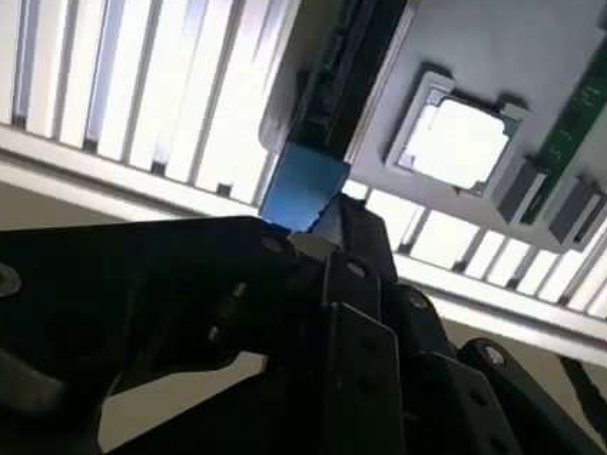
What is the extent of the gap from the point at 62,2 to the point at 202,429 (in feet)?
0.944

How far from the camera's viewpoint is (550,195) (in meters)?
0.300

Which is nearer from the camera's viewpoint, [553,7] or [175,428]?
[175,428]

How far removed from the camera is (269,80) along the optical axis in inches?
12.30

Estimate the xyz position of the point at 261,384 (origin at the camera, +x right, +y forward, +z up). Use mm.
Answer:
(-6, 85, -24)

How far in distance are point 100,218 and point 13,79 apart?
0.092m

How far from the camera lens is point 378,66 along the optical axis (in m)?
0.156

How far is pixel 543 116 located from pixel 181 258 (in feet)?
0.882

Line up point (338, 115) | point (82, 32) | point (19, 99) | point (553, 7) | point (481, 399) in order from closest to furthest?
point (481, 399) < point (338, 115) < point (553, 7) < point (82, 32) < point (19, 99)

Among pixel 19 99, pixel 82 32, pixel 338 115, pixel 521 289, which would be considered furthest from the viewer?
pixel 521 289

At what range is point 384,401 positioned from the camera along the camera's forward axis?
82mm

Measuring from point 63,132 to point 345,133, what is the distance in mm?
226

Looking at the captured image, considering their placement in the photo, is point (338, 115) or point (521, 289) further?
point (521, 289)

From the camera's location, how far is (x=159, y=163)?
1.123 ft

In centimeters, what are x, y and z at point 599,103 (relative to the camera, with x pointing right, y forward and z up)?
(15.0, 28.3, 6.3)

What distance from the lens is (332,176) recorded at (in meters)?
0.166

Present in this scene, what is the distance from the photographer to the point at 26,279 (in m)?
0.078

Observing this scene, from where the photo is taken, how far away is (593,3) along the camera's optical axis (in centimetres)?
28.2

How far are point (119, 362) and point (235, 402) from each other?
0.017 metres

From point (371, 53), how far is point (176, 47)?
181 millimetres

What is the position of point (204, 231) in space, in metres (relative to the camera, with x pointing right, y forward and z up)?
(-0.019, 0.108, -0.001)

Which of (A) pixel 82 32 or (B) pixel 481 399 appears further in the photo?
(A) pixel 82 32

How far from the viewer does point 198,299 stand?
0.335 ft
